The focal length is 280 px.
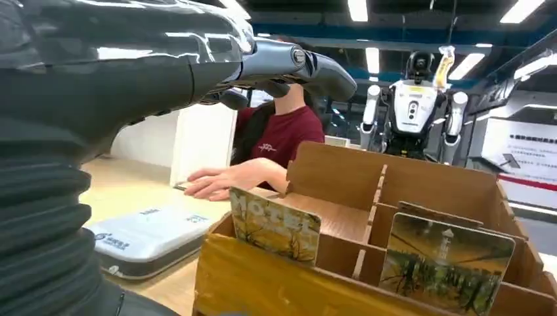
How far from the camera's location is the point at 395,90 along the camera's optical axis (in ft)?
5.958

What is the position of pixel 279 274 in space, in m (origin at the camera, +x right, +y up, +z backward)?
(-0.002, -0.064, -0.157)

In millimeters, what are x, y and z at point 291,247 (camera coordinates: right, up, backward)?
(5, -47, -151)

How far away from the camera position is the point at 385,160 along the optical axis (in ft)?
0.883

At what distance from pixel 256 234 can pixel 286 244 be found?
1.9cm

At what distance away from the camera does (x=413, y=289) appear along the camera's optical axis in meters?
0.149

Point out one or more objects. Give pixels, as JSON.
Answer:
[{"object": "sensor", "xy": [148, 237]}, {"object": "box", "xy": [342, 178]}]

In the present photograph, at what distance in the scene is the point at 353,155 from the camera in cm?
28.2

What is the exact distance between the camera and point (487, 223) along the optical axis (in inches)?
9.31

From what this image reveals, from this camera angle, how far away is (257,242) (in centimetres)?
16.3

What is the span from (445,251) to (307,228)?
0.228ft

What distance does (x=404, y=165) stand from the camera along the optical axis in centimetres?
26.2

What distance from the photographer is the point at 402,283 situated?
0.494 feet
